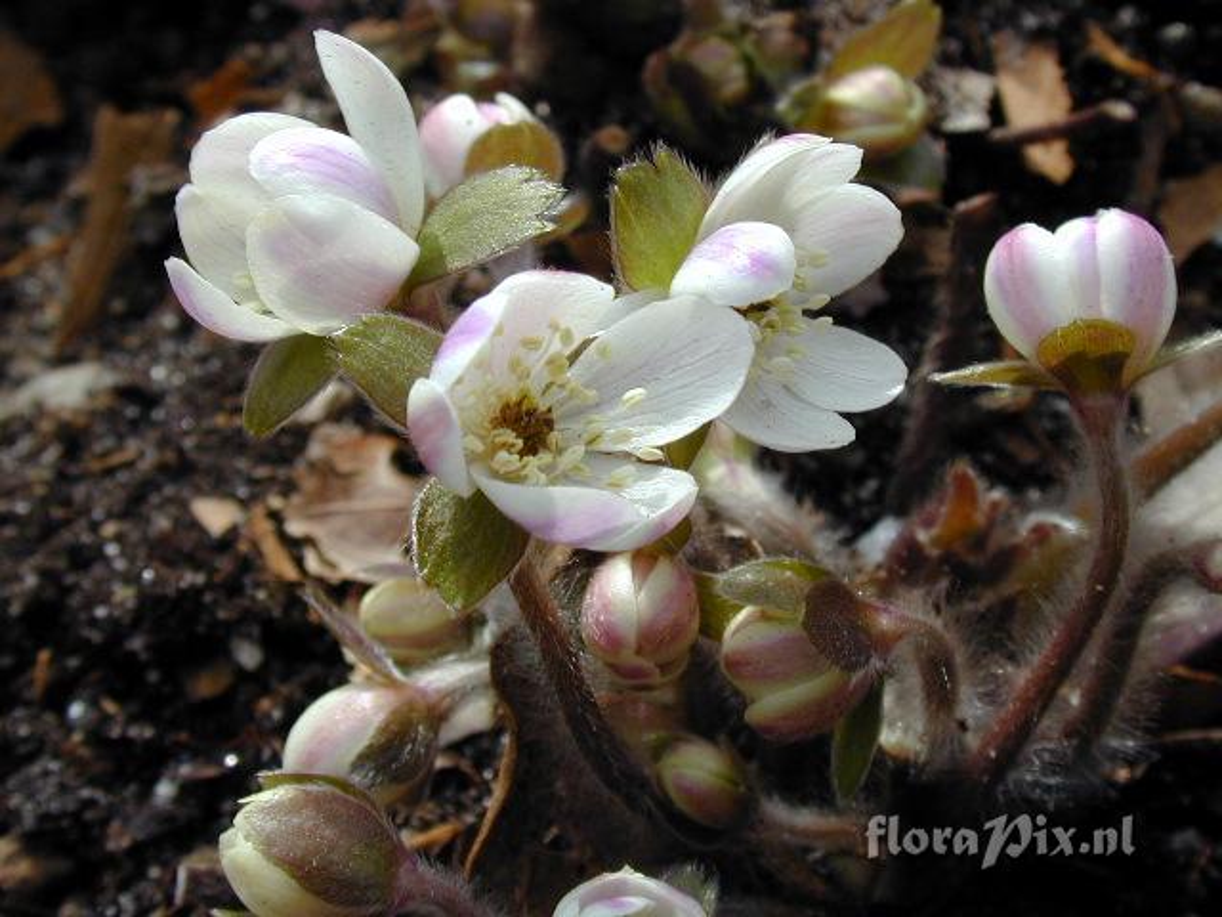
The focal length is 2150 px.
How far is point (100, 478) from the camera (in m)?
0.20
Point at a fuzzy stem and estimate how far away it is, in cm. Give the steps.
Pixel: (1081, 608)
Edge pixels: (993, 784), (1123, 398)
Size in pixels = √((1123 − 993)² + (784 − 398)²) = 407 px
True size ≈ 2.8 cm
Depth = focal length × true size / size in pixels = 2150 × 2.8 / 407 = 14.8 cm
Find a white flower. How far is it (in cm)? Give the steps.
Pixel: (575, 405)
Edge pixels: (411, 428), (743, 379)
Size in pixels = √((743 − 411)² + (428 − 379)²) = 336 px
True size ≈ 2.1 cm
Depth = focal length × true size / size in pixels = 2150 × 2.1 / 336 = 13.4 cm
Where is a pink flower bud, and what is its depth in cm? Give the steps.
Pixel: (1083, 297)
Edge pixels: (986, 281), (1173, 310)
Size in pixels = √((1173 − 986)² + (310 − 281)²) = 189 px
True size ≈ 1.2 cm
Depth = focal length × true size / size in pixels = 2150 × 1.2 / 189 = 13.7 cm
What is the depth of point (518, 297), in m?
0.13
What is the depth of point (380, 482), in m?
0.20
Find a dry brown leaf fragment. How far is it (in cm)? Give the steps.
Pixel: (352, 505)
Edge pixels: (342, 425), (361, 581)
Size in pixels = √((361 − 342)² + (581 − 425)²) = 157 px
True size ≈ 1.4 cm
Depth = focal length × true size / size in pixels = 2150 × 1.4 / 157 = 19.2 cm
